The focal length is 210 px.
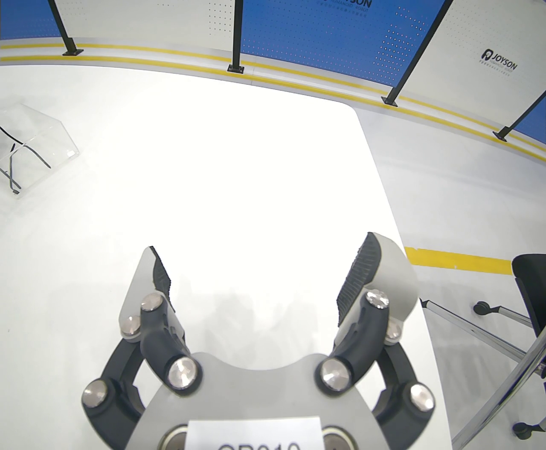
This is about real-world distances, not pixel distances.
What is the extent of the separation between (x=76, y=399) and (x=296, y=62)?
2146 mm

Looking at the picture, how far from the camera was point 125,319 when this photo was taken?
0.079m

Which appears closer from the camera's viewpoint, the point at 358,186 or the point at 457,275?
the point at 358,186

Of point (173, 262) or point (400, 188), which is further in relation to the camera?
point (400, 188)

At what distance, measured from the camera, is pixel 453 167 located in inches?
62.27

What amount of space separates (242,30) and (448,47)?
185.3 cm

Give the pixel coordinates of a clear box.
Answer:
(42,139)

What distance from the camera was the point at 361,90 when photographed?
6.156 ft

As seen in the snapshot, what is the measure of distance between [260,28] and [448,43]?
67.07 inches

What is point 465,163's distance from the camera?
5.392ft

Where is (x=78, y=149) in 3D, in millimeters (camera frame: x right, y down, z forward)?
(-249, -96, 260)

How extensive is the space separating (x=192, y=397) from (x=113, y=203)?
0.235 metres

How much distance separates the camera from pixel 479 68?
5.780ft

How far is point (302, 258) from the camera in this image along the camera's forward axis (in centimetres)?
21.4

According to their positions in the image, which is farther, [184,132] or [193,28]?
[193,28]

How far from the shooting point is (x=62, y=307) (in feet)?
0.530

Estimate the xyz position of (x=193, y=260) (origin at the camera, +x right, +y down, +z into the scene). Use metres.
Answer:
(-0.072, 0.037, 0.199)

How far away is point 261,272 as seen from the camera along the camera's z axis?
20.0 centimetres
